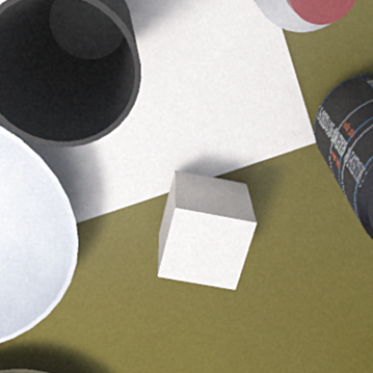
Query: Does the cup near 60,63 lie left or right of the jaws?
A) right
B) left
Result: B)
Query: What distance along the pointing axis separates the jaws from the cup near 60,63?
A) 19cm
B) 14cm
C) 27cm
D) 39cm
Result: C)
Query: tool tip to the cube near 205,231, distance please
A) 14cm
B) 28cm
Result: B)
